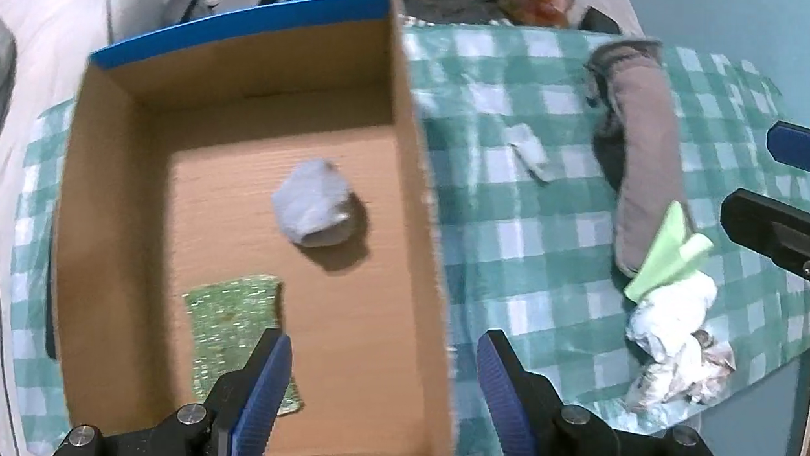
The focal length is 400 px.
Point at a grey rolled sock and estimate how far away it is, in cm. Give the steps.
Pixel: (316, 212)
Opposite edges: (303, 162), (324, 246)
Span in pixels = √((324 - 303)² + (246 - 162)²) = 87 px
Real span ≈ 6.0 cm
Depth = focal length · real span / span in pixels = 400 · 6.0 / 87 = 27.6 cm
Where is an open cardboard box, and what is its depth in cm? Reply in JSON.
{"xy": [255, 89], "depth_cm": 29.7}
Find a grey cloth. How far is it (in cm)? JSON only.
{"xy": [643, 160], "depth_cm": 24.1}
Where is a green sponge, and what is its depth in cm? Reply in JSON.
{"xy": [239, 322], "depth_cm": 27.2}
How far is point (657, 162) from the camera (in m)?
0.24
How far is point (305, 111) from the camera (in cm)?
31.1
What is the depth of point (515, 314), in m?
0.28
